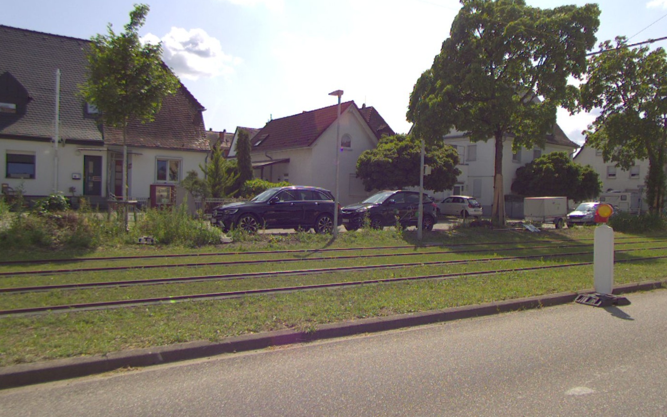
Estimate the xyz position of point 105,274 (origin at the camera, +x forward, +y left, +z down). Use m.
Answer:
(8.86, 4.23, 1.18)

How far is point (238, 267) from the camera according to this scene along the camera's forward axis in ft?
33.6

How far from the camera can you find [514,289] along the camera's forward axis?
26.1 ft

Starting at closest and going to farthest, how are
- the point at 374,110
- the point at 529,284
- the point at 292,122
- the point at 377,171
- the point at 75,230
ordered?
the point at 529,284, the point at 75,230, the point at 377,171, the point at 292,122, the point at 374,110

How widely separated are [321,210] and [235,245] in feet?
14.3

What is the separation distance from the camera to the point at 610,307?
732 centimetres

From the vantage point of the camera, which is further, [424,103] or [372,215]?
[424,103]

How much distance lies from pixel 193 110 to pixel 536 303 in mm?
26257

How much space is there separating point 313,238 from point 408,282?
6.54 m

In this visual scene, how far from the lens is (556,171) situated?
38177mm

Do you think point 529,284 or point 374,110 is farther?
point 374,110

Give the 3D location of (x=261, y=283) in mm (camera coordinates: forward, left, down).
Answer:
(8438, 1271, 1264)

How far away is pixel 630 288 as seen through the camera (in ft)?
29.1

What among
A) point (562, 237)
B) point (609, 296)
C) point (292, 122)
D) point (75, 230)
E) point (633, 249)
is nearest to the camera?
point (609, 296)

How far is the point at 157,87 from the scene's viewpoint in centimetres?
1320

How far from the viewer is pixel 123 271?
30.6 feet

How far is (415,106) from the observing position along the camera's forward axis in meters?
20.8

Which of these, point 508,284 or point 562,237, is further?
point 562,237

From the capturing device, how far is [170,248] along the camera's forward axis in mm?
12541

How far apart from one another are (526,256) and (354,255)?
16.0ft

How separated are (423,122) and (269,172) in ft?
63.6

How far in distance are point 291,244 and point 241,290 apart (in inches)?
245

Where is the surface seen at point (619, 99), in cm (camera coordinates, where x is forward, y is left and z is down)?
(3263, -1935, -707)
